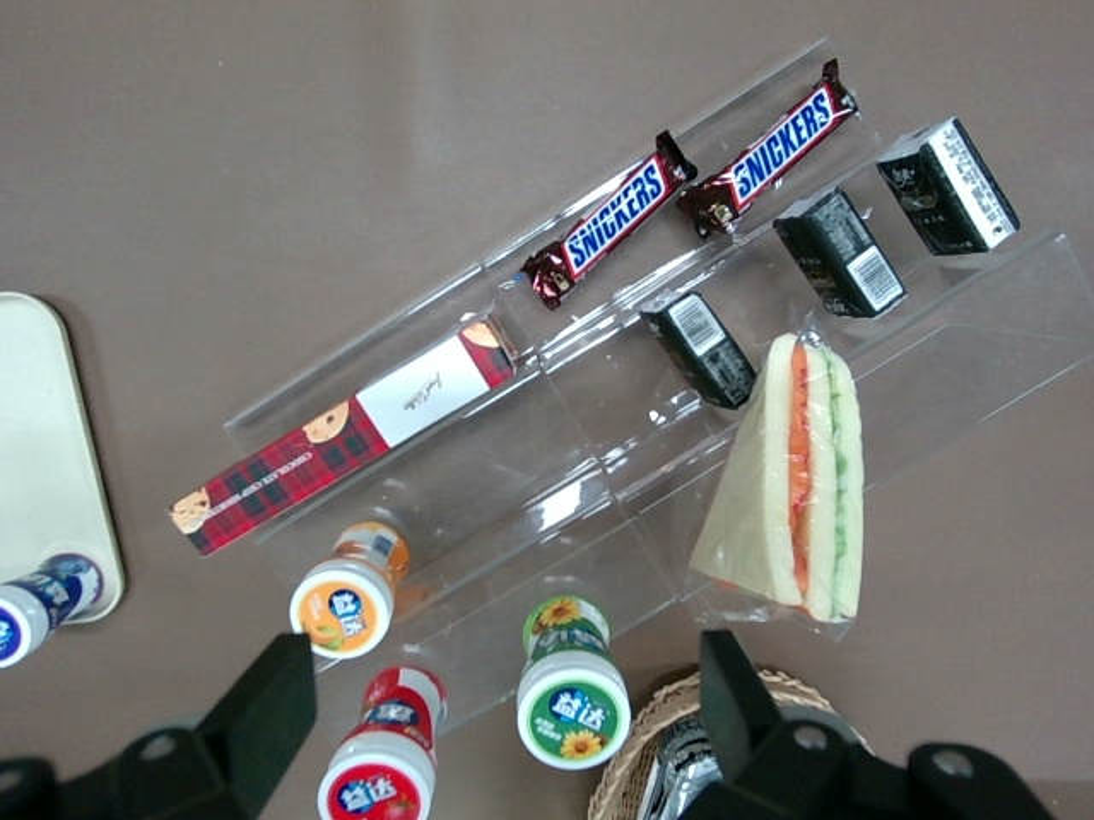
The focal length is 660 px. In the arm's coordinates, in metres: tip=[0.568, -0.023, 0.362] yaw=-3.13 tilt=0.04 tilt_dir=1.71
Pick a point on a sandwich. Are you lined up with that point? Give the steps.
Sandwich: pixel (780, 537)
Going straight down, the gripper lands at: (541, 400)
Error right in the image ≈ 0.110 m
Error up in the image ≈ -0.028 m
Image right, in the arm's axes = (cos(yaw), sin(yaw)) = (cos(-3.13), sin(-3.13)) = (-1.000, -0.012)
Image up, in the arm's axes = (-sin(yaw), cos(yaw)) = (0.012, -1.000)
Move = error right × image right + error up × image up = 0.110 × (-1.000, -0.012) + (-0.028) × (0.012, -1.000) = (-0.110, 0.027) m
New position = tip + move = (0.568, -0.023) + (-0.110, 0.027) = (0.458, 0.004) m
Length of the move = √((-0.110)² + 0.027²) = 0.113 m
Lined up (within 0.02 m)? 0.113 ≥ 0.02, so no
